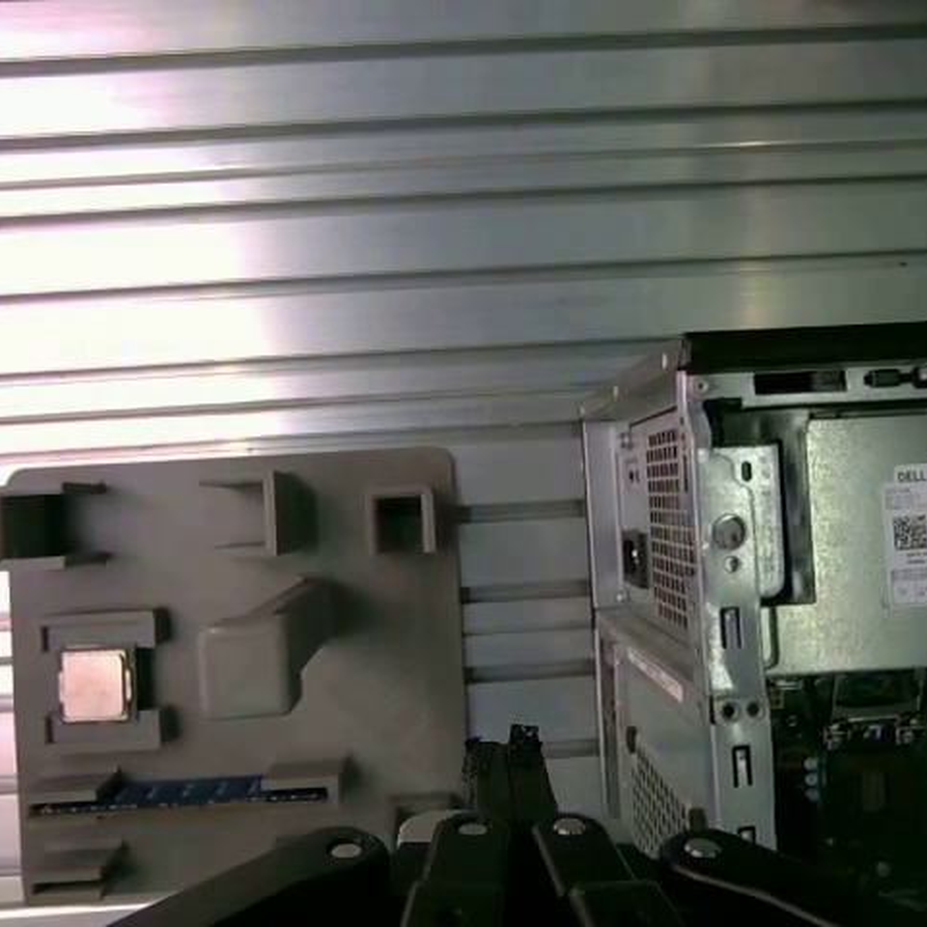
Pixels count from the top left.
Query: Should a rope on the cpu be pulled rightwards to centre it in the frame?
Result: Yes
Query: With the camera turning rightward, would whatever is at the centre of the current view leave the shot earlier or later than the cpu?
Result: Later
